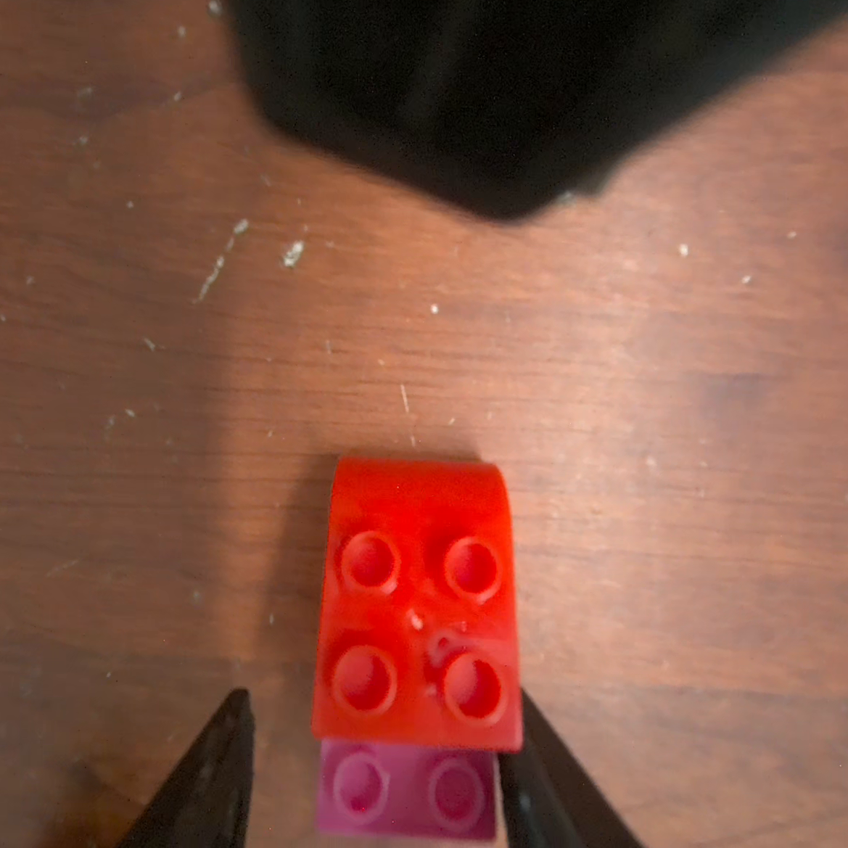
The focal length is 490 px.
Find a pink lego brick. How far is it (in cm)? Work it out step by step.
Pixel: (388, 788)
Edges: (319, 785), (494, 796)
Size in the image = √((494 − 319)² + (796 − 785)²) = 175 px
True size ≈ 3.0 cm
Depth = focal length × true size ÷ size in the image = 490 × 3.0 ÷ 175 = 8.4 cm
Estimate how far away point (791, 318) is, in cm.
10.3
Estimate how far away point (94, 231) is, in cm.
10.6
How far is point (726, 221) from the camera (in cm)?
10.1
